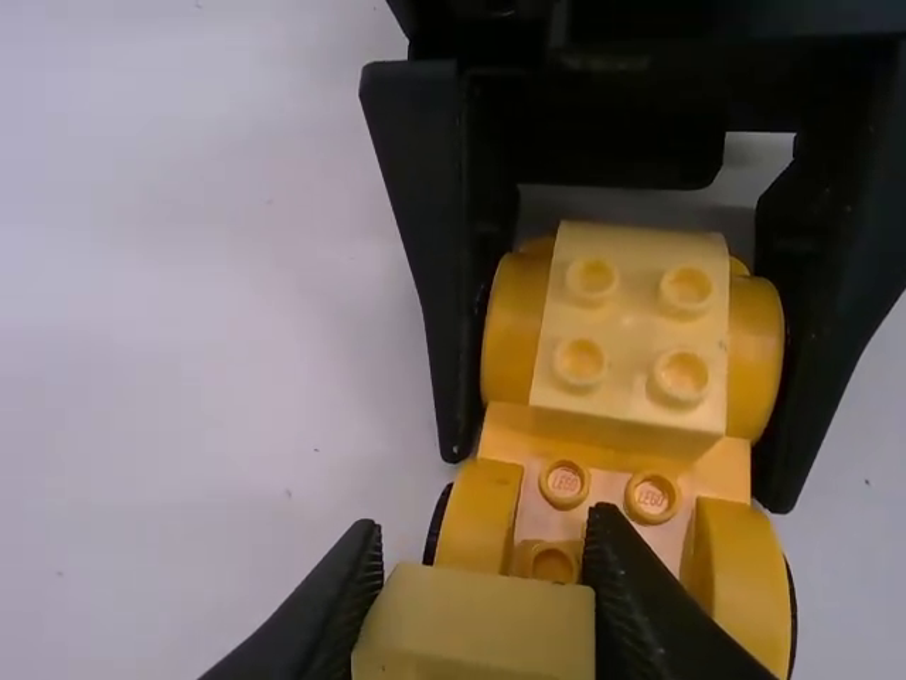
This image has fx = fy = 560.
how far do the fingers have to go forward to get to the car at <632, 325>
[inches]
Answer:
0.8
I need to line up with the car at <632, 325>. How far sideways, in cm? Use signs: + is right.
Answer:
+2.9
